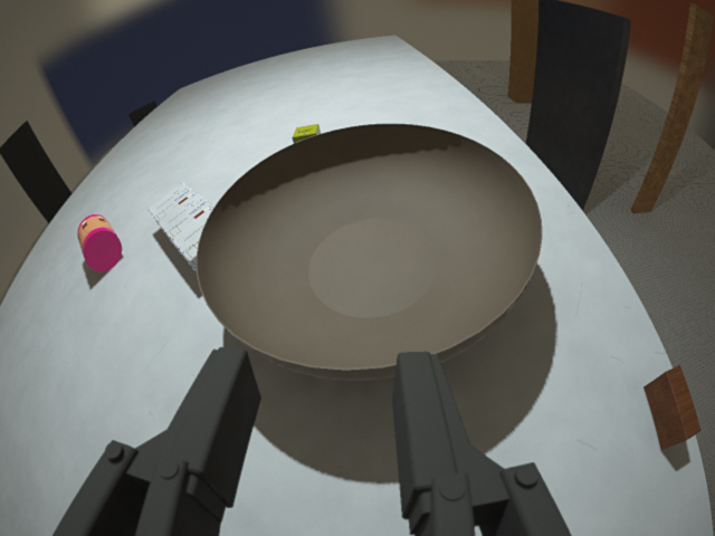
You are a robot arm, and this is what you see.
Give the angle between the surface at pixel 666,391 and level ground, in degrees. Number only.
89
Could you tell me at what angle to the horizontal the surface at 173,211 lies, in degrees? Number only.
0
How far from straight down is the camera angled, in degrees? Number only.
41
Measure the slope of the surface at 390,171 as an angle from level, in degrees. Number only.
39
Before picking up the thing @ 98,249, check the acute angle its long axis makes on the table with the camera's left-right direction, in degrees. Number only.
37
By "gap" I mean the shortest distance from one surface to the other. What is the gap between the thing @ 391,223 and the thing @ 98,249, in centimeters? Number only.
22.0
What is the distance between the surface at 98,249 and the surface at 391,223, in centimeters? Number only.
38.2
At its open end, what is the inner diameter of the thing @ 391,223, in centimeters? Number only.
25.6
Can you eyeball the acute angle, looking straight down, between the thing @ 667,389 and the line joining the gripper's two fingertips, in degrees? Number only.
89
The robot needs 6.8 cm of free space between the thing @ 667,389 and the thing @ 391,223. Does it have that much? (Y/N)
Y
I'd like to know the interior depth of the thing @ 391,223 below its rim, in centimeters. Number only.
7.2
